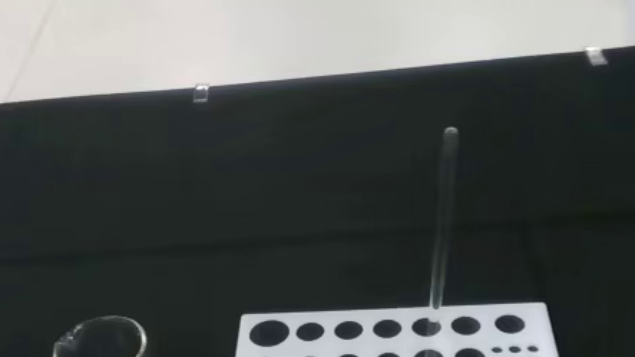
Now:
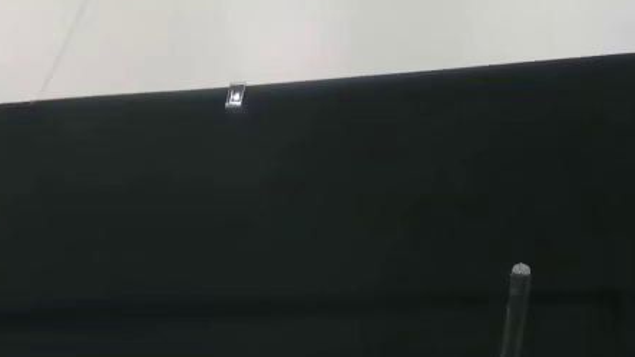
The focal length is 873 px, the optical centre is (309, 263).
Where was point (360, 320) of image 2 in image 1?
[321, 250]
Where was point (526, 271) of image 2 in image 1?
[454, 131]
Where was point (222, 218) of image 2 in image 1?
[199, 183]
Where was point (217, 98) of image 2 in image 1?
[185, 95]
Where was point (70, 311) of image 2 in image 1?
[74, 255]
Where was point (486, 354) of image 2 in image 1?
[424, 269]
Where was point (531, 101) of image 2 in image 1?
[450, 92]
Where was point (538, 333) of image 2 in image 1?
[464, 252]
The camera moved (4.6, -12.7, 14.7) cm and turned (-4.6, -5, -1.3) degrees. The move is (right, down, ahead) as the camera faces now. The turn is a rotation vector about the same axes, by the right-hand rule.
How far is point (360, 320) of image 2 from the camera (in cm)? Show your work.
Same point in image 1: (321, 250)
Lens distortion: small
Corrected for the turn = (321, 250) rotated by (4.6, 5, 1.3) degrees = (399, 181)
Parallax in y = 181 - 320 = -139 px
Pixels from centre = 181 - 263 = -82 px
Depth = (focal length * move down - pixels from centre * move ahead) / parallax = (873 * (-12.7) - (-82) * 14.7) / (-139) = (-11087.1 - (-1205.4)) / (-139) = -9881.7 / (-139) = 71.1 cm
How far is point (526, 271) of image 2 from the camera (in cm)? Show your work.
Same point in image 1: (454, 131)
Lens distortion: small
Corrected for the turn = (454, 131) rotated by (4.6, 5, 1.3) degrees = (541, 59)
Parallax in y = 59 - 271 = -212 px
Pixels from centre = 59 - 263 = -204 px
Depth = (focal length * move down - pixels from centre * move ahead) / parallax = (873 * (-12.7) - (-204) * 14.7) / (-212) = (-11087.1 - (-2998.8)) / (-212) = -8088.3 / (-212) = 38.2 cm
